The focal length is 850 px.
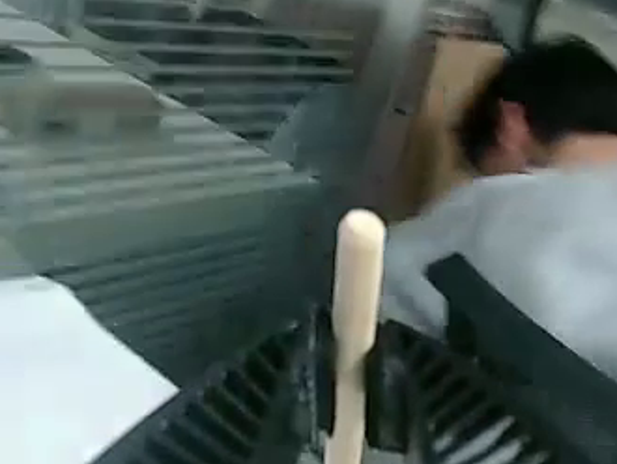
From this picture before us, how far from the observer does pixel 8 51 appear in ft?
2.429

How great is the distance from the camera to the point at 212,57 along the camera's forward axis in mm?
915

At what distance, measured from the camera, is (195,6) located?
870mm

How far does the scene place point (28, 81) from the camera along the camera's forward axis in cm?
76.8

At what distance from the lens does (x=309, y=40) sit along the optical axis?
39.82 inches

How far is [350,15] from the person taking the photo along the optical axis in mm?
1043

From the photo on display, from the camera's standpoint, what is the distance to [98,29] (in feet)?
2.625

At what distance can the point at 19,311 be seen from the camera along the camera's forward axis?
74.5 centimetres

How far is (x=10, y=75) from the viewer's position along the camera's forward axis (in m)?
0.750
